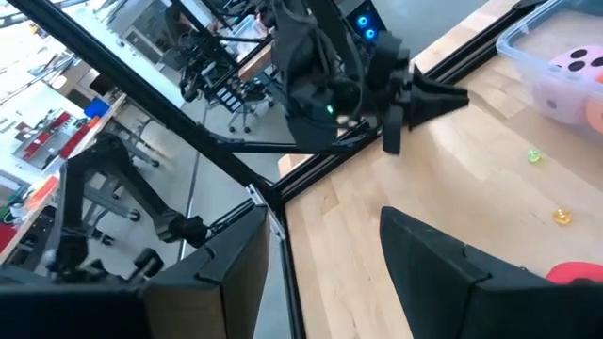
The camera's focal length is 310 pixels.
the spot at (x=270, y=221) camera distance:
707 mm
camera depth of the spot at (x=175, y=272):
62 mm
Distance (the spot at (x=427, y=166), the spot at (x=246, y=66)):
1499 mm
